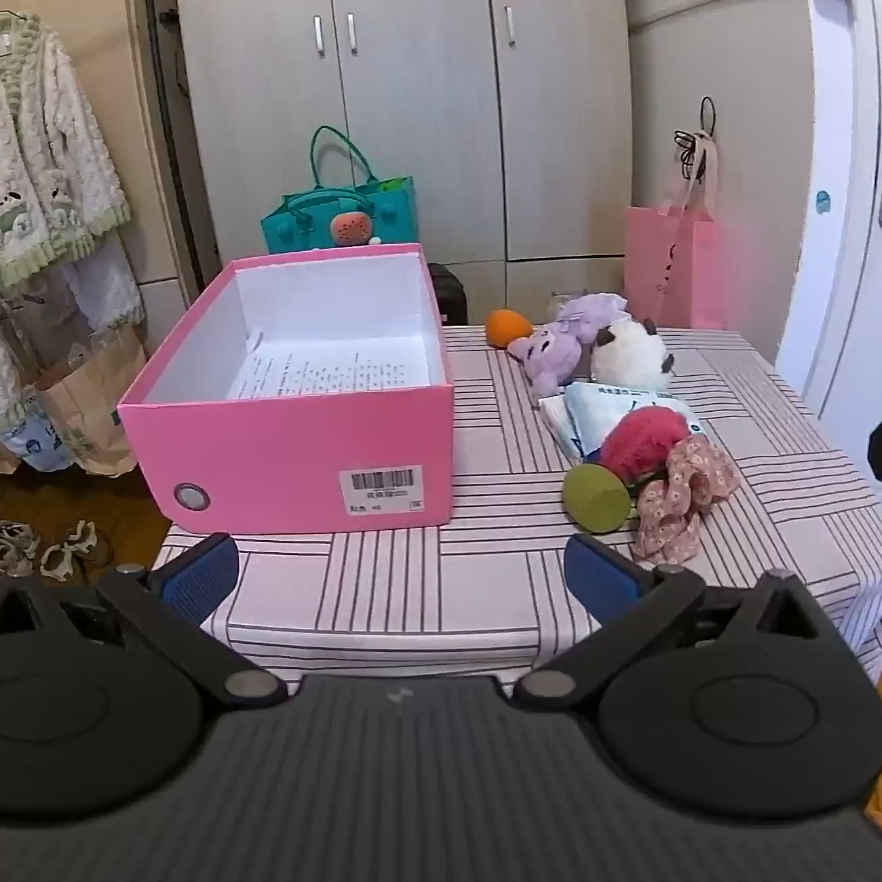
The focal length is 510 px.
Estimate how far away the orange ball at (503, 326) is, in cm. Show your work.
True span ≈ 4.6 cm
Edge pixels: (486, 335), (524, 317)
Apparent span = √((524 − 486)² + (335 − 317)²) = 42 px
Distance from the camera = focal length × true span / apparent span = 510 × 4.6 / 42 = 55.9 cm
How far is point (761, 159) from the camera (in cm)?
58.7
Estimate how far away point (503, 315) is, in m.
0.519
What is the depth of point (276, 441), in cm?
28.9
